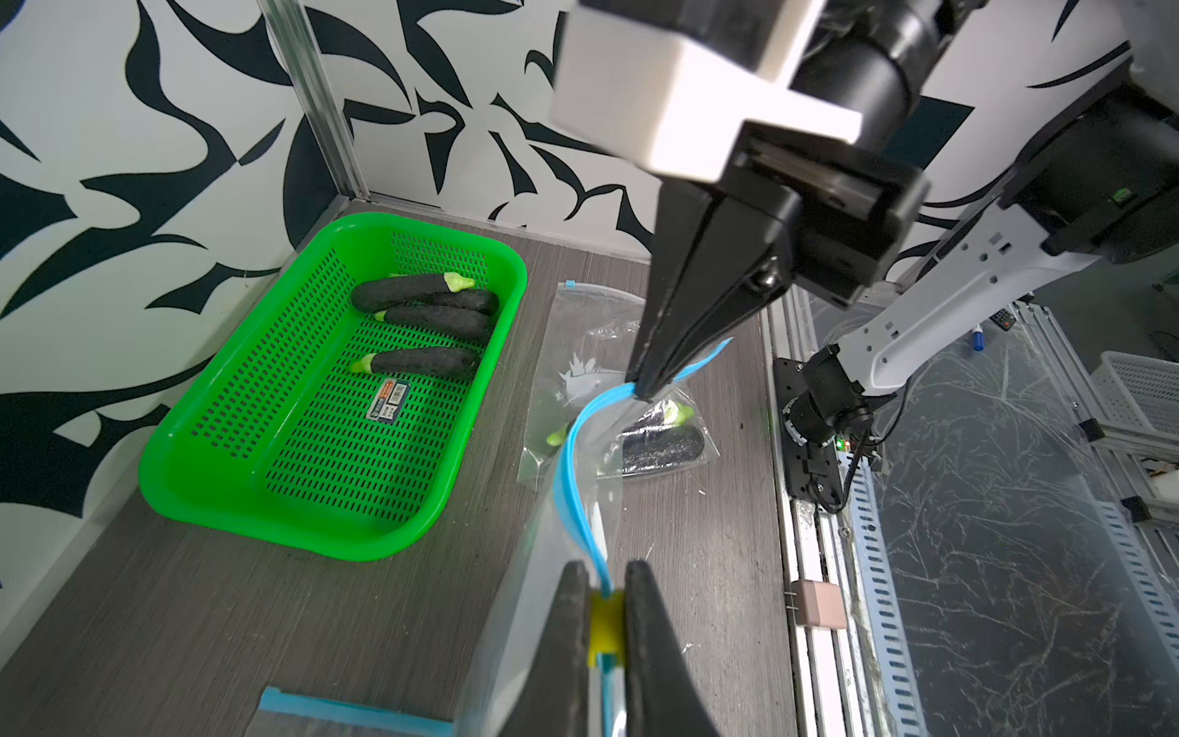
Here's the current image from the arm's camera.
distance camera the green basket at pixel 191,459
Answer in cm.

37.4

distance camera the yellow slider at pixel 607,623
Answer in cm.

8.2

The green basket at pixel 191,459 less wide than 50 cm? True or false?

true

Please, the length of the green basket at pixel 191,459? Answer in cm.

37.5

